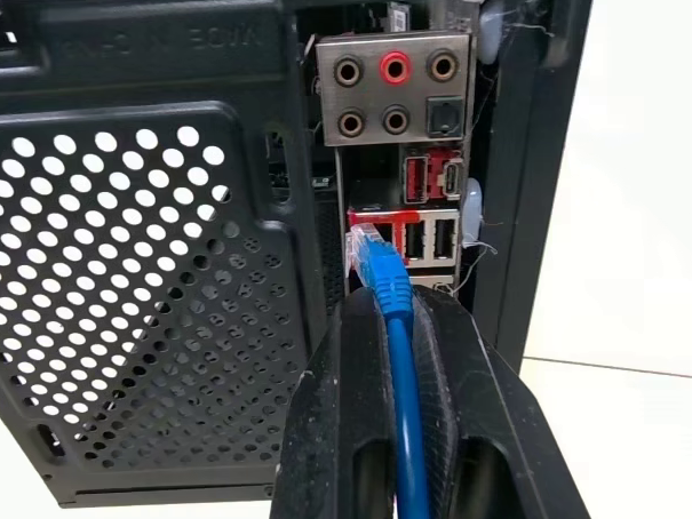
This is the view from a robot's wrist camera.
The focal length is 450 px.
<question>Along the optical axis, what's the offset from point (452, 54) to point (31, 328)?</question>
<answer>3.6 centimetres</answer>
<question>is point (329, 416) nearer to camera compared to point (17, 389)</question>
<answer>Yes</answer>
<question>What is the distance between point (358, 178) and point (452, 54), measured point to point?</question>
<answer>4.2 centimetres</answer>
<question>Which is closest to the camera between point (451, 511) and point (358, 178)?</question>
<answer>Point (451, 511)</answer>
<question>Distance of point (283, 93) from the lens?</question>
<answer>10.7 centimetres</answer>
